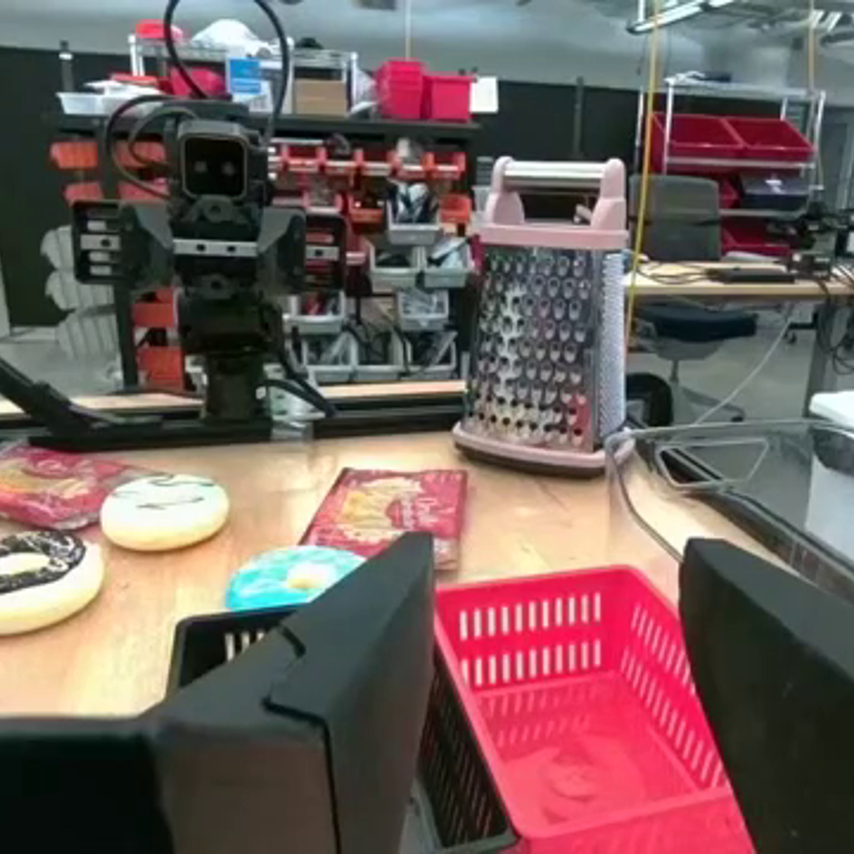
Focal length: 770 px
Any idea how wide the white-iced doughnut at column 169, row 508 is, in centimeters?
8.1 cm
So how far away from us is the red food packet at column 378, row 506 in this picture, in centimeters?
58.1 cm
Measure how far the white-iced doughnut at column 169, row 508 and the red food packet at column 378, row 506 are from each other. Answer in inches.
5.8 in
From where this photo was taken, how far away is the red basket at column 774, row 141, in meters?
4.602 m
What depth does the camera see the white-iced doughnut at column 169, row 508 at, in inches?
20.3 in
